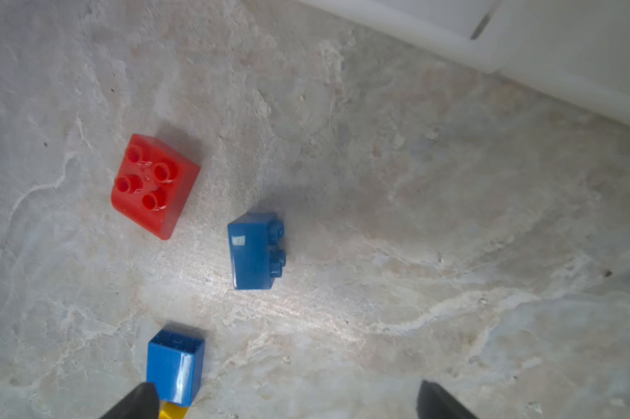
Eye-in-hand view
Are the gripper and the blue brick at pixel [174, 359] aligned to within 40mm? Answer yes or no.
no
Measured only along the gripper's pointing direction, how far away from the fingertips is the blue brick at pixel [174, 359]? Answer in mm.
62mm
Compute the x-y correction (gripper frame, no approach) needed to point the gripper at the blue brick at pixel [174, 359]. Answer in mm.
71mm left; 52mm down
